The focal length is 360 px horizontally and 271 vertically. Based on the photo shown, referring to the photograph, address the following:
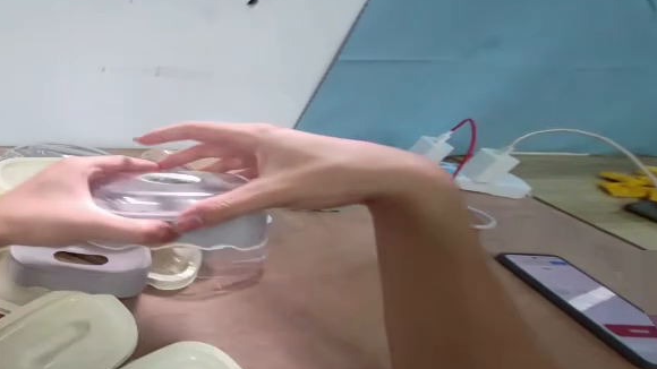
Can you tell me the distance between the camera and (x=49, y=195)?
0.590 feet

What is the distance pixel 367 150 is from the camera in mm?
237

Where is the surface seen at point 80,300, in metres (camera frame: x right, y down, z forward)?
(-0.184, 0.134, 0.251)

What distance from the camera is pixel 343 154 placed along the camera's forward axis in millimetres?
231

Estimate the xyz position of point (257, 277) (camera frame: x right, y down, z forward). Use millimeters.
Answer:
(-65, 132, 409)

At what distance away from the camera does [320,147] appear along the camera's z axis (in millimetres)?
234

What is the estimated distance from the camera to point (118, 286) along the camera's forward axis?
0.275 metres

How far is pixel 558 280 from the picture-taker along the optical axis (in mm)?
606

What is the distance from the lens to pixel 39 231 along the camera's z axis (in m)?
0.163

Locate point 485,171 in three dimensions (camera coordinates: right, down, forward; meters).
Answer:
(0.218, -0.027, 0.801)

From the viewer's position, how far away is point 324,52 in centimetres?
62.5

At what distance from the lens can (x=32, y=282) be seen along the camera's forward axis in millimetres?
237
